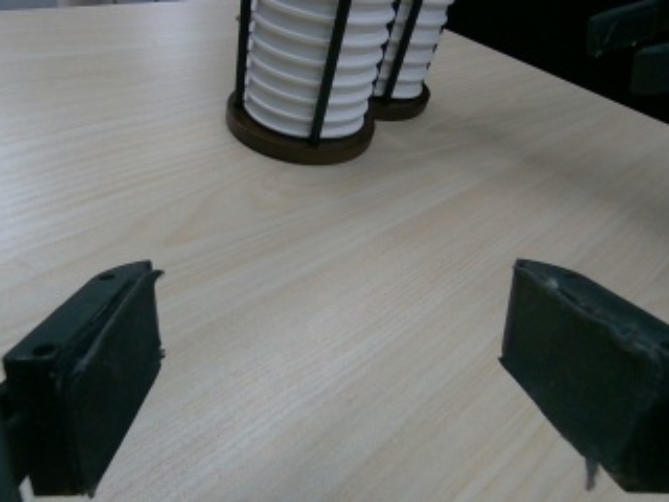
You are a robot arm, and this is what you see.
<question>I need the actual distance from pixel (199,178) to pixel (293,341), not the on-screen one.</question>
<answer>It's about 122 mm.</answer>
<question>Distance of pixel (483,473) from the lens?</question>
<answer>Close to 168 mm.</answer>
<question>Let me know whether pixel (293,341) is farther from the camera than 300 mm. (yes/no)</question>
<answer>no</answer>
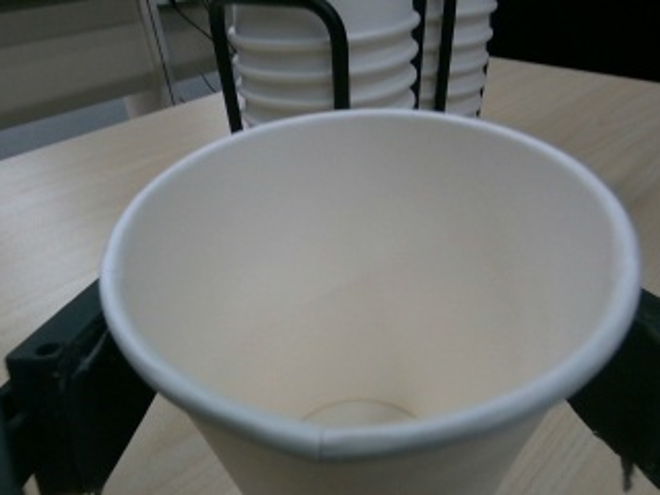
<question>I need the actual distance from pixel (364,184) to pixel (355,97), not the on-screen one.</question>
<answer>It's about 93 mm.</answer>
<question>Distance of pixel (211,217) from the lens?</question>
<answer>Close to 93 mm.</answer>
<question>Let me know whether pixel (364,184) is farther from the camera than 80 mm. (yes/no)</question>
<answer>yes</answer>
